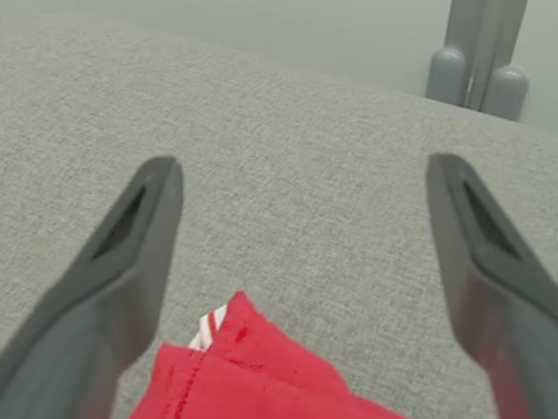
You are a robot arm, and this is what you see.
Say which is nearer to the lens: the point at x=190, y=387 or the point at x=26, y=373.
The point at x=26, y=373.
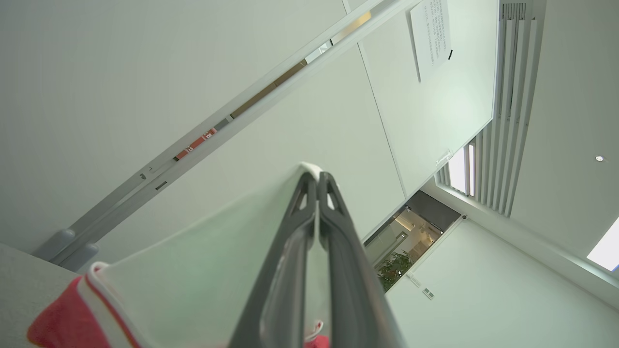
Say which is nearer to the lens: the point at x=360, y=73 or the point at x=366, y=205.
The point at x=360, y=73.
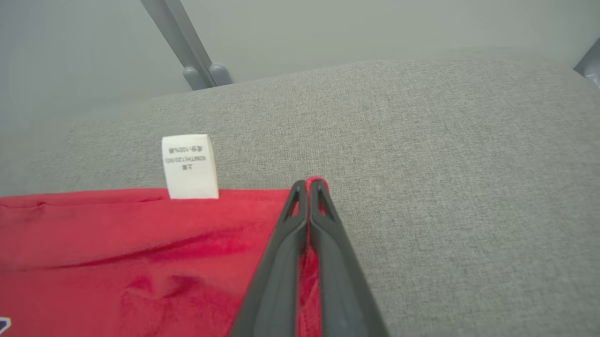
Say which is nearer to the lens: the point at x=191, y=251 or the point at x=82, y=139.
The point at x=191, y=251.
